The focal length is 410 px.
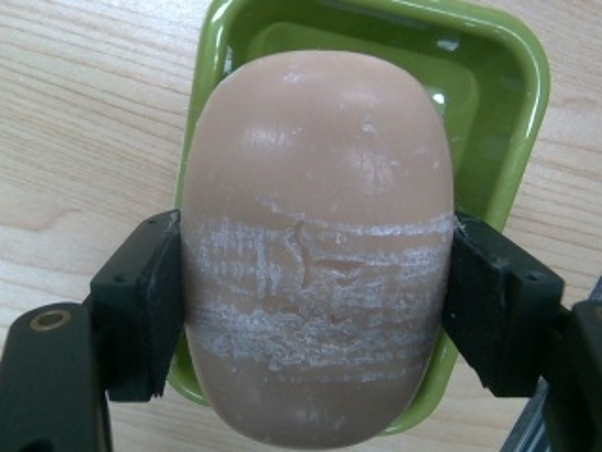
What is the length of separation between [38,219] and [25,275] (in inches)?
0.94

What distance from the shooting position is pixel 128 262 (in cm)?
7.1

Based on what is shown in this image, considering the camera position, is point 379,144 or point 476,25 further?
point 476,25

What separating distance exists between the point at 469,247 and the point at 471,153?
62 millimetres

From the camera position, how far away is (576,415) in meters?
0.064

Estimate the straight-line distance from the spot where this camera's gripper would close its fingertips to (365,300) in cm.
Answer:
3.8

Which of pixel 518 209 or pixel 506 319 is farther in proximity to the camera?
pixel 518 209

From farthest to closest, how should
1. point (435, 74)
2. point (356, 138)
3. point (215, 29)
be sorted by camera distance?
1. point (435, 74)
2. point (215, 29)
3. point (356, 138)

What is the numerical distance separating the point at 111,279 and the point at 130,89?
0.299ft

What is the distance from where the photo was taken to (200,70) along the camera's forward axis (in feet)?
0.337

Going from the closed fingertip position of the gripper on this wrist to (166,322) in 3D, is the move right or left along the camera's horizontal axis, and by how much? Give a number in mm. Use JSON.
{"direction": "left", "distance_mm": 30}

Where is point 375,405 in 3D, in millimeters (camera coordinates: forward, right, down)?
(83, 15, 36)

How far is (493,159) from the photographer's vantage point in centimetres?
12.2

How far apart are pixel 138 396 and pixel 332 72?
0.066 m

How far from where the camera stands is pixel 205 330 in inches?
3.26

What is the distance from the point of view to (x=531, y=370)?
0.074m

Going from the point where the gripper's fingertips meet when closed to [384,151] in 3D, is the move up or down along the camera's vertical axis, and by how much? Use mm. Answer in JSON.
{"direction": "up", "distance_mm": 19}

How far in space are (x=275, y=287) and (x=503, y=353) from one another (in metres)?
0.041

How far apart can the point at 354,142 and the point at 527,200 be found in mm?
109

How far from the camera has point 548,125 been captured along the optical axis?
14.4 centimetres

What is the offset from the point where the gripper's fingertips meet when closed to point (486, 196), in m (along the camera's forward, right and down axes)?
(0.010, 0.050, -0.015)

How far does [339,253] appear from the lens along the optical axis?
2.88 inches

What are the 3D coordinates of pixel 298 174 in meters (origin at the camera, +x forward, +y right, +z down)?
(0.070, -0.001, -0.009)

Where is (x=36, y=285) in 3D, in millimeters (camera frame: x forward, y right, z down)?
(152, -101, 23)

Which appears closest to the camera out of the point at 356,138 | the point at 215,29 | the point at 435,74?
the point at 356,138

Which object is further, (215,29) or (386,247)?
(215,29)

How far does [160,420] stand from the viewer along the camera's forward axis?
171mm
